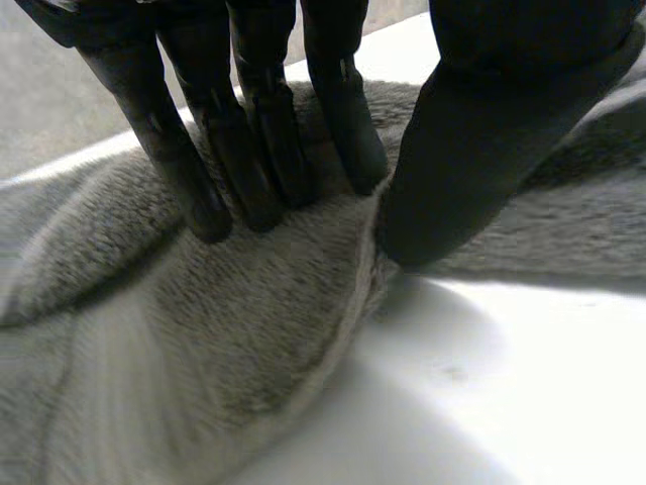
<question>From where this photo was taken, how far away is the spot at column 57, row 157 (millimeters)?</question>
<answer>527</answer>
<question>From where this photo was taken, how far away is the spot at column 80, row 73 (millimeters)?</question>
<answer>517</answer>
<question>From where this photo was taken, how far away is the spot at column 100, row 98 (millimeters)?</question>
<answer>538</answer>
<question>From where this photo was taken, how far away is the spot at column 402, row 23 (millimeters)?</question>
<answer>808</answer>
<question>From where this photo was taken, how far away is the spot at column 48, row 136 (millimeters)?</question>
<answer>516</answer>
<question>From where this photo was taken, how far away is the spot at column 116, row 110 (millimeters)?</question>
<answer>554</answer>
